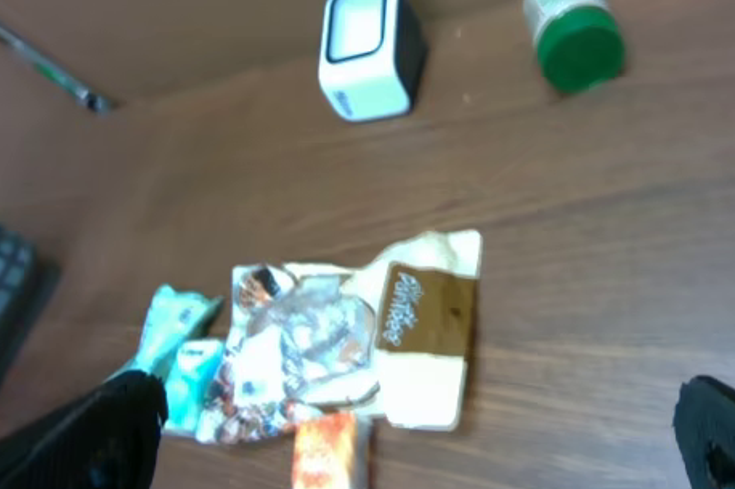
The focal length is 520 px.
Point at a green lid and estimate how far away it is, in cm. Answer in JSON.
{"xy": [580, 45], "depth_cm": 40.3}
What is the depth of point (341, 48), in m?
0.522
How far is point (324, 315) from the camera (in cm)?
41.1
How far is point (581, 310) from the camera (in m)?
0.344
